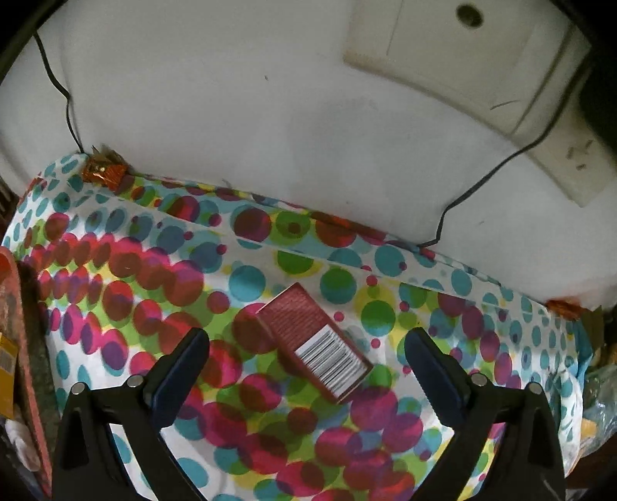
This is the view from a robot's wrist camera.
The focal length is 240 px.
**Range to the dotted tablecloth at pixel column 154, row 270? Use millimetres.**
around 147 millimetres

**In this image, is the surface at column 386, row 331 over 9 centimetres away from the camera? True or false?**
true

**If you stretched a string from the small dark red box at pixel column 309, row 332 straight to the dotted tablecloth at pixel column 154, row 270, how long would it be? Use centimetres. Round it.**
around 12 centimetres

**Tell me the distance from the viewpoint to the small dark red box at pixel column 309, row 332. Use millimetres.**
around 114 millimetres

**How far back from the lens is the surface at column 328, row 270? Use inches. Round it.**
around 6 inches

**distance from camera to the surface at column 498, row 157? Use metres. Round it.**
around 0.09 metres

